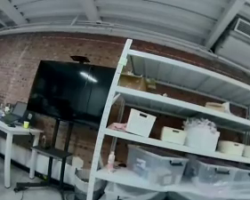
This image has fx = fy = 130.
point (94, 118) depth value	1.51 meters
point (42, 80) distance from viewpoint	1.77 meters
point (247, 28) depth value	1.22 meters
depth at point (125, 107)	1.92 meters
